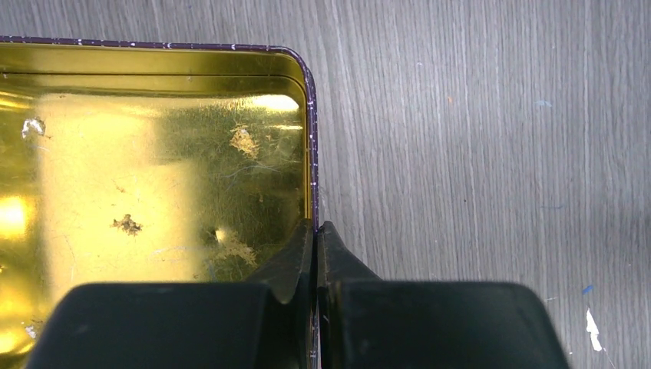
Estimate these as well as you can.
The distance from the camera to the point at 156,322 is 0.032 m.
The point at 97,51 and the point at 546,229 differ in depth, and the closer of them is the point at 97,51.
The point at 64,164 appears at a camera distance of 0.161 m.
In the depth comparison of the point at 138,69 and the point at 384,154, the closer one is the point at 138,69.
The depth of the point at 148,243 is 0.169 m.
